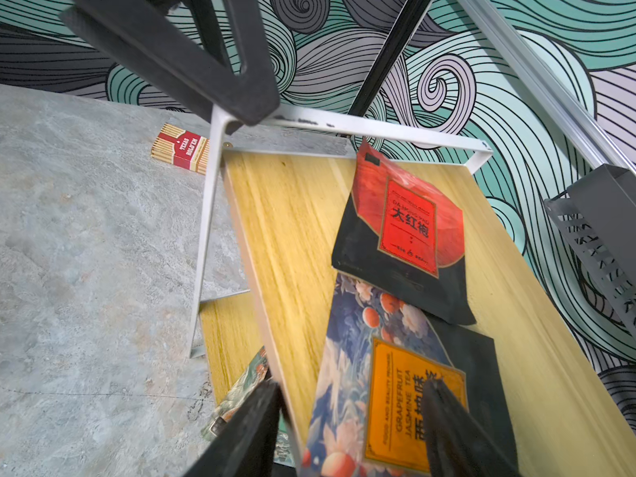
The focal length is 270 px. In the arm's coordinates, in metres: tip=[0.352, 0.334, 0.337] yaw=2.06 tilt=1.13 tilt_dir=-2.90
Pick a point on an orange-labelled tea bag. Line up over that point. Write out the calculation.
Orange-labelled tea bag: at (408, 403)
Spot straight below the gripper: (347, 395)
Offset right in the picture ~ 0.023 m
Offset up in the picture ~ -0.001 m
Picture right, in the arm's axes = (cos(yaw), sin(yaw)) = (cos(2.06), sin(2.06)) = (-0.470, 0.883)
Picture up, in the arm's axes = (-sin(yaw), cos(yaw)) = (-0.883, -0.470)
Move = offset right * picture right + offset up * picture up = 0.023 * (-0.470, 0.883) + (-0.001) * (-0.883, -0.470) = (-0.010, 0.021) m
Target = tip + move = (0.352, 0.334) + (-0.010, 0.021) = (0.342, 0.355) m
Distance to move = sqrt((-0.010)**2 + 0.021**2) = 0.023 m
Lined up to begin with (within 0.02 m)? 0.023 >= 0.02, so no
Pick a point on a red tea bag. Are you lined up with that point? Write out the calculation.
Red tea bag: at (408, 227)
Spot straight below the gripper: (347, 395)
Offset right in the picture ~ 0.035 m
Offset up in the picture ~ 0.079 m
Picture right, in the arm's axes = (cos(yaw), sin(yaw)) = (cos(2.06), sin(2.06)) = (-0.470, 0.883)
Picture up, in the arm's axes = (-sin(yaw), cos(yaw)) = (-0.883, -0.470)
Move = offset right * picture right + offset up * picture up = 0.035 * (-0.470, 0.883) + 0.079 * (-0.883, -0.470) = (-0.086, -0.006) m
Target = tip + move = (0.352, 0.334) + (-0.086, -0.006) = (0.266, 0.328) m
Distance to move = sqrt((-0.086)**2 + (-0.006)**2) = 0.086 m
Lined up (within 0.02 m)? 0.086 >= 0.02, so no
